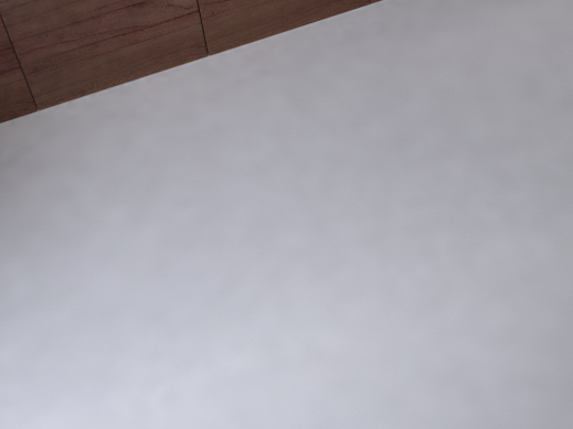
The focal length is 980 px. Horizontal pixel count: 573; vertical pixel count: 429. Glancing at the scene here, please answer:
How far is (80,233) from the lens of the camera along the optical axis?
1521 mm

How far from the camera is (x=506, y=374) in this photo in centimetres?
130

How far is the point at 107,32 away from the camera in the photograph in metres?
1.64

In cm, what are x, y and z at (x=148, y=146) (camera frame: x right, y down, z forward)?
(-23, -11, 163)

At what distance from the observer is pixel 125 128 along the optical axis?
166 cm

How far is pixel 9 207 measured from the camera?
1.57 meters

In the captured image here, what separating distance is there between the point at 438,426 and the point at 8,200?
30.6 inches

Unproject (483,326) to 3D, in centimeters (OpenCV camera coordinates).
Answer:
(27, 15, 135)

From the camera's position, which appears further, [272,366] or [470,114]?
[470,114]

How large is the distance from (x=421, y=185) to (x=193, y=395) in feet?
1.59

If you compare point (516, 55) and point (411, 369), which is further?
point (516, 55)

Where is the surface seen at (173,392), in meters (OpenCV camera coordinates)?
(-0.15, 0.24, 1.33)

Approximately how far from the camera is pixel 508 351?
1322 millimetres

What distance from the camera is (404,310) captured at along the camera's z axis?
1379 mm

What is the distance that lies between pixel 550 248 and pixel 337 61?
0.52 m

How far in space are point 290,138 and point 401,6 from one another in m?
0.38

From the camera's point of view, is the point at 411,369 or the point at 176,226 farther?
the point at 176,226

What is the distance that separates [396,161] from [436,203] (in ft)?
0.34

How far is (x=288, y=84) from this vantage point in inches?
66.6

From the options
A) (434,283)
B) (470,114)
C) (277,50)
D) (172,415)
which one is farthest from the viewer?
(277,50)

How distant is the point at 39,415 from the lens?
1.32 m

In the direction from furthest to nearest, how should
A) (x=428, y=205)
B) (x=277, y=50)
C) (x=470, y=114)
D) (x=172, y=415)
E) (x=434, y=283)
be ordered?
(x=277, y=50)
(x=470, y=114)
(x=428, y=205)
(x=434, y=283)
(x=172, y=415)

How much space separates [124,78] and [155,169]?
0.73ft
